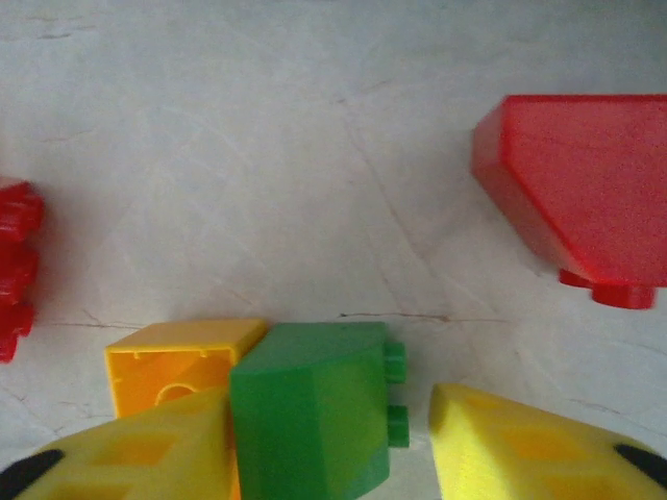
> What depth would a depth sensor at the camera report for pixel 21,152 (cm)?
11.5 cm
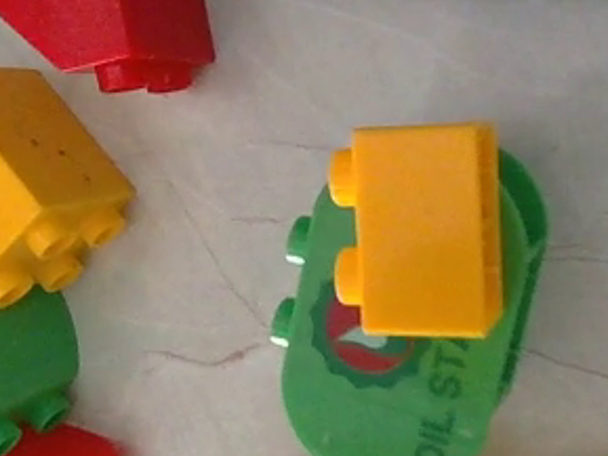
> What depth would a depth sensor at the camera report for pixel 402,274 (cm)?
12.3 cm
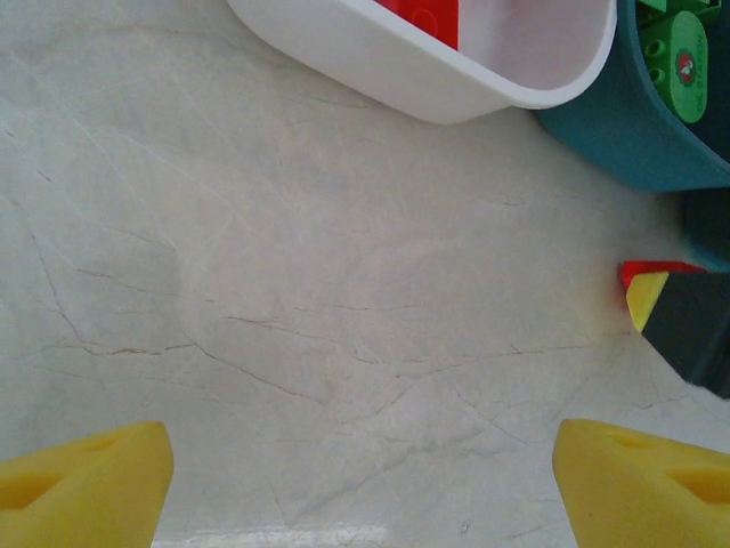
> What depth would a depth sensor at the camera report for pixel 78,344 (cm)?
15.2 cm
